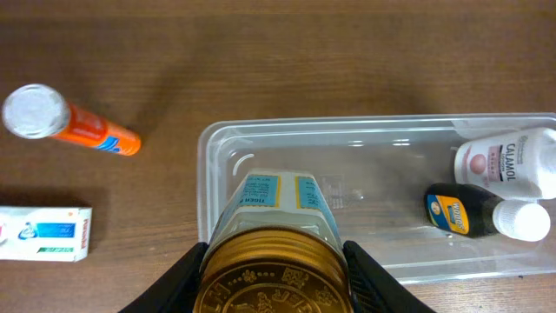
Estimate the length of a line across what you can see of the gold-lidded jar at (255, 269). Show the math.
Physical size ≈ 3.9 cm
Endpoints: (201, 269), (347, 269)
Size in pixels = 347 − 201 = 146 px
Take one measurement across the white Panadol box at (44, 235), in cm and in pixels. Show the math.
Physical size ≈ 4.9 cm
Endpoints: (44, 259), (46, 207)
Size in pixels = √((46 − 44)² + (259 − 207)²) = 52 px
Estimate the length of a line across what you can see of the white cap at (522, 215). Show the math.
Physical size ≈ 2.9 cm
Endpoints: (518, 238), (525, 201)
Size in pixels = √((525 − 518)² + (238 − 201)²) = 38 px
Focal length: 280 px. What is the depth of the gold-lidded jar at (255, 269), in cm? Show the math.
Depth = focal length × physical size / size in pixels = 280 × 3.9 / 146 = 7.5 cm
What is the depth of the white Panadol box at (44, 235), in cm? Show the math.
Depth = focal length × physical size / size in pixels = 280 × 4.9 / 52 = 26.4 cm
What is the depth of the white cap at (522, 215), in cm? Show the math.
Depth = focal length × physical size / size in pixels = 280 × 2.9 / 38 = 21.4 cm
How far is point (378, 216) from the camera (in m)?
0.322
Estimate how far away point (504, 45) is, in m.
0.359
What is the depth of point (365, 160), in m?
0.328
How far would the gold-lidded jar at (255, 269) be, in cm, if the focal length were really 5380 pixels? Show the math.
Depth = focal length × physical size / size in pixels = 5380 × 3.9 / 146 = 143.7 cm
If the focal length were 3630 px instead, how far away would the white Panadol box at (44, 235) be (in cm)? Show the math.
Depth = focal length × physical size / size in pixels = 3630 × 4.9 / 52 = 342.1 cm
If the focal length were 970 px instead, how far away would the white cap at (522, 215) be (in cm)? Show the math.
Depth = focal length × physical size / size in pixels = 970 × 2.9 / 38 = 74.0 cm
